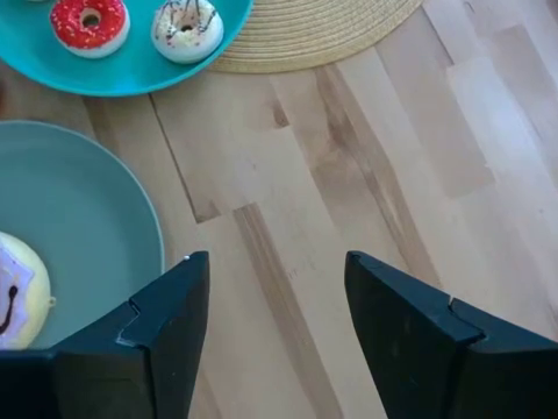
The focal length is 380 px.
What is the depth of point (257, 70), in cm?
28.0
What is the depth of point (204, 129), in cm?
27.0
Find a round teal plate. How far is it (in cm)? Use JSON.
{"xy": [16, 178], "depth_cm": 24.8}
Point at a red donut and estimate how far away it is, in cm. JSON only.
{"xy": [90, 22], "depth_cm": 26.0}
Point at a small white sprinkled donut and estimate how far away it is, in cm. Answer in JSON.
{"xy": [187, 23], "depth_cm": 25.5}
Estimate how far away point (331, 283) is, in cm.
25.9
